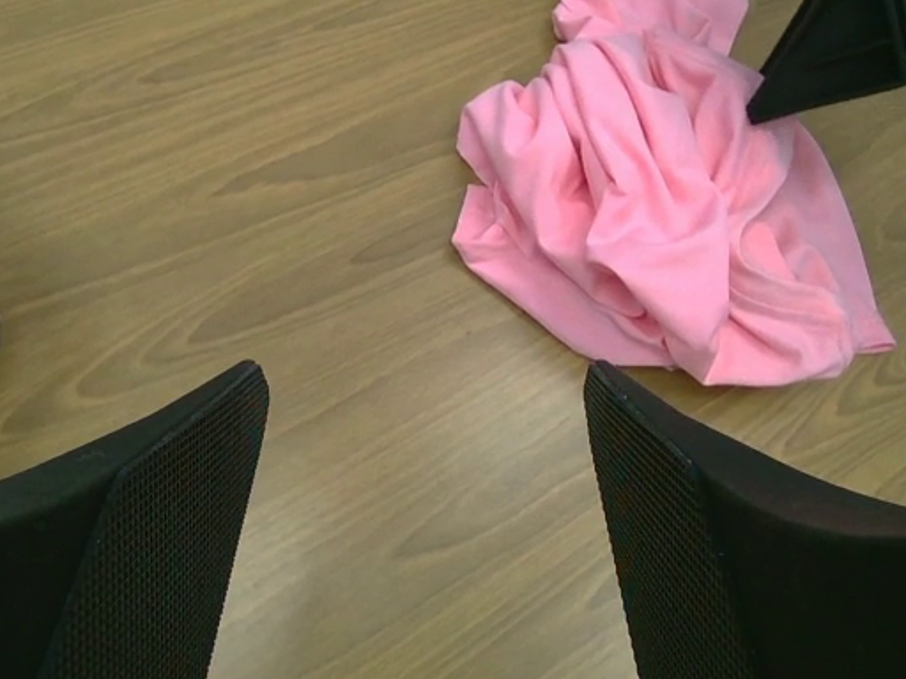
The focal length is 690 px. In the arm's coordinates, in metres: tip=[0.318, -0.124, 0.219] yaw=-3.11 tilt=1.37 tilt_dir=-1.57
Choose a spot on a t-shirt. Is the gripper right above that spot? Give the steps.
T-shirt: at (659, 228)
Spot straight below the gripper: (377, 521)
Error right in the picture ≈ 0.135 m
Error up in the picture ≈ 0.137 m
Picture right, in the arm's axes = (cos(yaw), sin(yaw)) = (cos(-3.11), sin(-3.11)) = (-1.000, -0.032)
Picture up, in the arm's axes = (-sin(yaw), cos(yaw)) = (0.032, -1.000)
Move = error right × picture right + error up × picture up = 0.135 × (-1.000, -0.032) + 0.137 × (0.032, -1.000) = (-0.131, -0.141) m
Goal = tip + move = (0.318, -0.124) + (-0.131, -0.141) = (0.187, -0.265) m
Distance to move = √((-0.131)² + (-0.141)²) = 0.192 m
Lined up (within 0.02 m)? 0.192 ≥ 0.02, so no
